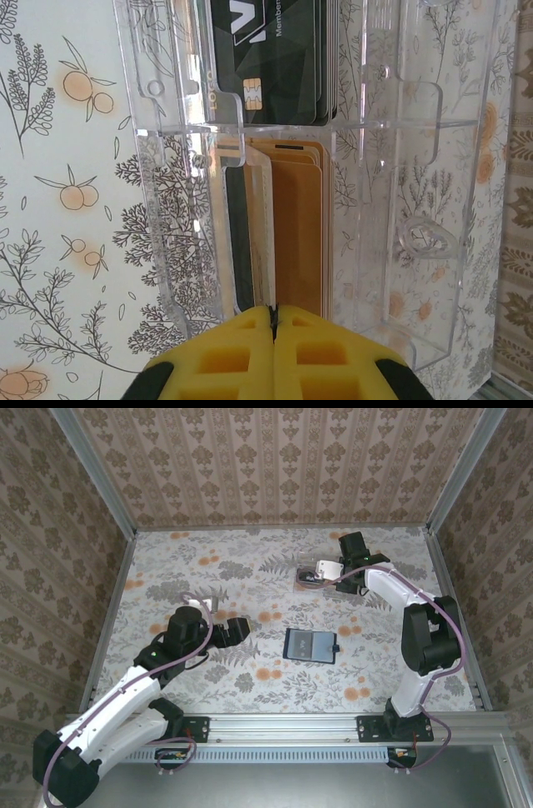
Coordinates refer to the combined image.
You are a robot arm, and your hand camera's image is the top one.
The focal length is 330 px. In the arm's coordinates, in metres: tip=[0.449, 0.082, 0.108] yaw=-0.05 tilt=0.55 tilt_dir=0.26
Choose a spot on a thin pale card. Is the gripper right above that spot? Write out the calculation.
Thin pale card: pixel (265, 234)
Where the gripper would land: (180, 227)
Offset right in the image ≈ 0.017 m
Offset up in the image ≈ 0.012 m (measured parallel to the ground, though from here the point appears below the landing spot)
Image right, in the arm's axes = (cos(yaw), sin(yaw)) = (cos(-0.05), sin(-0.05)) = (0.999, -0.050)
Image up, in the arm's axes = (-sin(yaw), cos(yaw)) = (0.050, 0.999)
Move = offset right * image right + offset up * image up = 0.017 * (0.999, -0.050) + 0.012 * (0.050, 0.999) = (0.018, 0.011) m
Goal = tip + move = (0.449, 0.082) + (0.018, 0.011) = (0.467, 0.093) m
Distance to move = sqrt(0.018^2 + 0.011^2) = 0.021 m
Lined up (within 0.02 m)? 0.021 >= 0.02, so no
